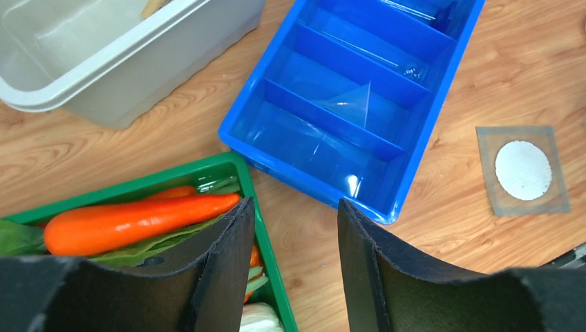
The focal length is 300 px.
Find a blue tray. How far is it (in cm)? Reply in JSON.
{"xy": [235, 131], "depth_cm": 31.7}
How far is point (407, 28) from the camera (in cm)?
38.8
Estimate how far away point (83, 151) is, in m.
0.358
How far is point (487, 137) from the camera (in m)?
0.421
